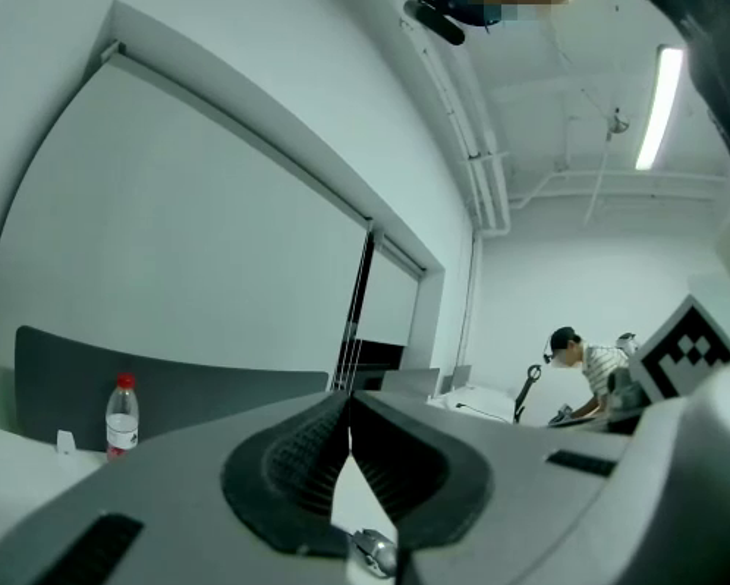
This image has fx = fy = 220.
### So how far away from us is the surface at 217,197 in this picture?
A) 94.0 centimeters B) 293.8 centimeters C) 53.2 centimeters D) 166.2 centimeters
C

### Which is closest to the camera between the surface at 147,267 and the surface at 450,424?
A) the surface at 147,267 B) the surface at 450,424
B

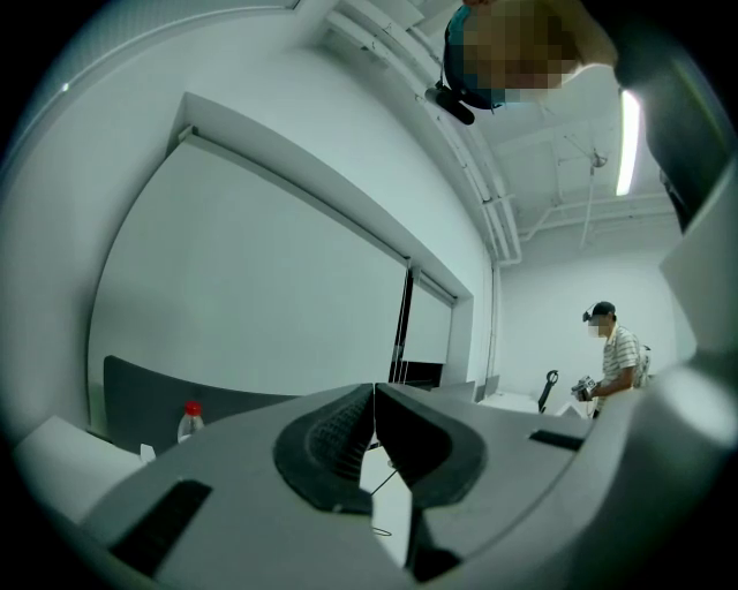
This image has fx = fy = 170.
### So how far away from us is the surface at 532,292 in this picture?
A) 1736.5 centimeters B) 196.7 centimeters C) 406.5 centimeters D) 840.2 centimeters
B

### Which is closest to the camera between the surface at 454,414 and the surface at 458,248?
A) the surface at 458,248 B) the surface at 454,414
B

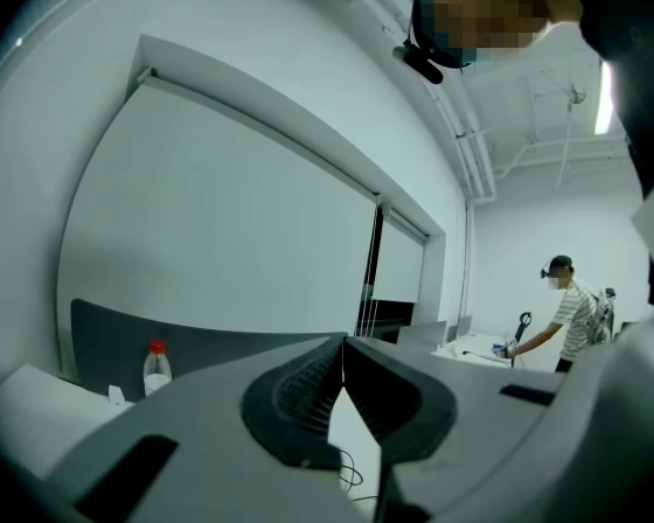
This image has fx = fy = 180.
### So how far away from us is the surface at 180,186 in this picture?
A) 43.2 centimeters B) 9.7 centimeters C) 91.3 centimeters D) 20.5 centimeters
A

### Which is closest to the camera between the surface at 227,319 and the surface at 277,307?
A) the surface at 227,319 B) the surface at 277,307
A

